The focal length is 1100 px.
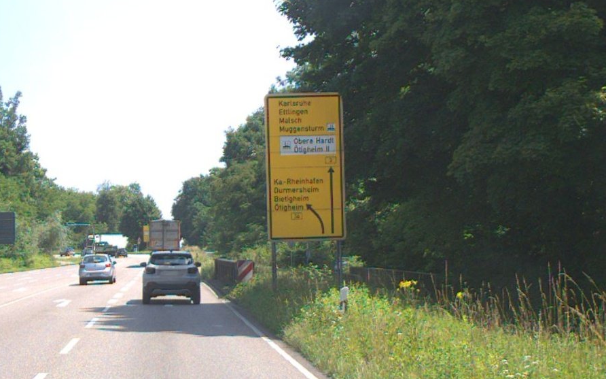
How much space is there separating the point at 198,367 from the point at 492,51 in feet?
36.0

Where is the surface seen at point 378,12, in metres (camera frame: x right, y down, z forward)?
(1.83, -4.15, 27.82)

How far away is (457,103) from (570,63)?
9.46 feet

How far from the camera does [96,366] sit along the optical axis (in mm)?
14978

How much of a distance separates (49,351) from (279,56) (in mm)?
17361

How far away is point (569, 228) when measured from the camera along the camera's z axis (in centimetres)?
3136

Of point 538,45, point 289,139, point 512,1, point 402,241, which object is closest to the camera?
point 538,45

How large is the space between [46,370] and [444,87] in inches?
645

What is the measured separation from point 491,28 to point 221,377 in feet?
38.9

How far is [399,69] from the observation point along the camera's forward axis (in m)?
28.1

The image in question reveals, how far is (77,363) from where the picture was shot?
15.3m

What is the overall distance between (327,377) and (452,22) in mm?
11509

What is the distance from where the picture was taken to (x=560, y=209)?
3188 cm

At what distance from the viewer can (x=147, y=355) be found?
16.5 meters

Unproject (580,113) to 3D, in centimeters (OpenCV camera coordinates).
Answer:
(528, -136, 2189)

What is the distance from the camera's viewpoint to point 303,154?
98.6 feet

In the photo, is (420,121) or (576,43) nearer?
(576,43)

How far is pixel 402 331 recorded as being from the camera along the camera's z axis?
52.0 ft

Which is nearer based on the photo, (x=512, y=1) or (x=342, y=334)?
(x=342, y=334)

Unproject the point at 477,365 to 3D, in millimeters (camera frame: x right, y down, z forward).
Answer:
(1639, 1589, 10532)

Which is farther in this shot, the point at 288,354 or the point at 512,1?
the point at 512,1

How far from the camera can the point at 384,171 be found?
2831cm

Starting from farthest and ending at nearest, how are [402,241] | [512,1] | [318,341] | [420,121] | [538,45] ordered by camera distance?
[402,241] → [420,121] → [512,1] → [538,45] → [318,341]
